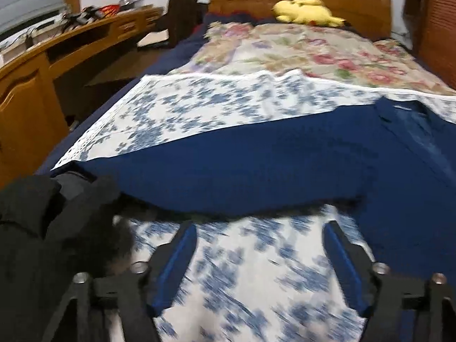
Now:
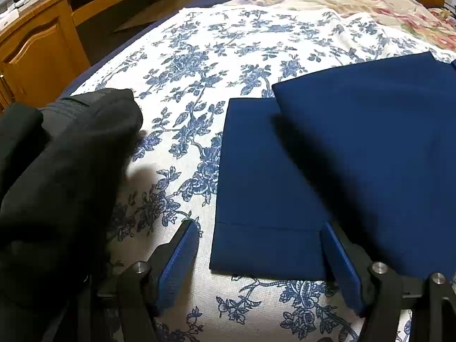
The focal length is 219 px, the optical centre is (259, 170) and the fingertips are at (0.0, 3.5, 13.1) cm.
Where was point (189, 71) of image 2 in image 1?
[148, 145]
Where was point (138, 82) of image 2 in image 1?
[112, 153]
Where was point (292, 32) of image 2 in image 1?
[228, 101]
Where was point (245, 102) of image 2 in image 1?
[183, 170]
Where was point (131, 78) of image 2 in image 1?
[107, 150]
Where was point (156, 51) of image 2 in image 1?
[123, 123]
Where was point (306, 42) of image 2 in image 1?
[235, 113]
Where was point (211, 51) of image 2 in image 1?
[164, 126]
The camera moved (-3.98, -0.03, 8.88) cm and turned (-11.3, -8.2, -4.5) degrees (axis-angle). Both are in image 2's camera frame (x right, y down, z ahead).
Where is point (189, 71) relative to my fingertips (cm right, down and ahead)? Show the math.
In image 1: (148, 145)
Lens distortion: too large to triangulate
Depth by eye ≈ 20.1 cm
Right of the camera ≈ -7.2 cm
Down from the camera ≈ -10.2 cm
Offset = (right, down, depth) − fingertips = (-7.2, -10.2, 20.1) − (0.0, 3.5, 13.1) = (-7.2, -13.7, 7.0) cm
Is that point where the fingertips would close? no
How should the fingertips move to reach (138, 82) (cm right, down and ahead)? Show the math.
In image 1: (112, 153)
Lens distortion: too large to triangulate
Depth by eye ≈ 19.7 cm
Right of the camera ≈ -13.1 cm
Down from the camera ≈ -9.5 cm
Offset = (right, down, depth) − fingertips = (-13.1, -9.5, 19.7) − (0.0, 3.5, 13.1) = (-13.1, -13.0, 6.6) cm
Is that point where the fingertips would close? no
